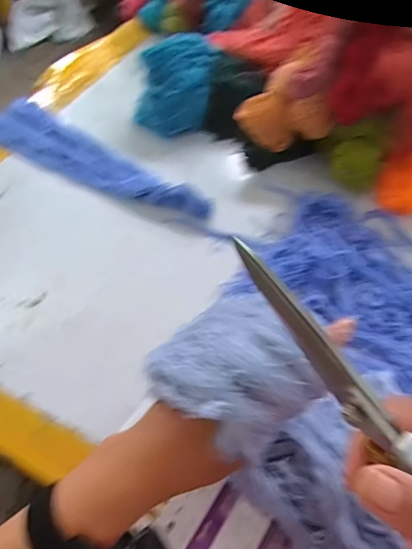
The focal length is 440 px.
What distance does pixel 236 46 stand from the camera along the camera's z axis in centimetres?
68.6

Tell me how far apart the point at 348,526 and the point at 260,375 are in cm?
15.1

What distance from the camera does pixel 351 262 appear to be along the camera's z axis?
485 mm

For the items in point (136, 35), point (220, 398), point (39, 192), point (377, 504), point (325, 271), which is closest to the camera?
point (377, 504)

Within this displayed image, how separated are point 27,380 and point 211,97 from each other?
0.477 metres

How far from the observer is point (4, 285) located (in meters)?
0.534

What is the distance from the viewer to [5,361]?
1.549 feet

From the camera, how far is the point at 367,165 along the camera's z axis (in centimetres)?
57.3

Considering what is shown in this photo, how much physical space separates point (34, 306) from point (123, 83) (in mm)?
548

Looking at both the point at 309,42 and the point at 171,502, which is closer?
the point at 171,502

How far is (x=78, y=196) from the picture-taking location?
0.614m

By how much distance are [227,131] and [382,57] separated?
9.83 inches

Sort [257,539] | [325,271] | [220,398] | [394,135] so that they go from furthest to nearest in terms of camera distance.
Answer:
[394,135] → [325,271] → [257,539] → [220,398]

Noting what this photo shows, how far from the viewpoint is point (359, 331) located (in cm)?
45.9

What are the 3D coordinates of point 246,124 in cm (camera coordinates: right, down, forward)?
(5.5, -20.6, 60.1)

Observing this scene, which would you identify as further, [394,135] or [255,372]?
[394,135]

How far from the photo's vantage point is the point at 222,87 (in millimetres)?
662

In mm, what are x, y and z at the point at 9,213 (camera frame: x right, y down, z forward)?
(-273, -85, 605)

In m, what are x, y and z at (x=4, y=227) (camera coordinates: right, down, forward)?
(-0.270, -0.063, 0.584)

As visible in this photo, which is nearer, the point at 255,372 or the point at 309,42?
the point at 255,372

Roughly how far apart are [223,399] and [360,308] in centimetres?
27.2

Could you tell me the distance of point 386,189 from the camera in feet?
1.865

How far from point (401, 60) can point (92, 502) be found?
20.97 inches
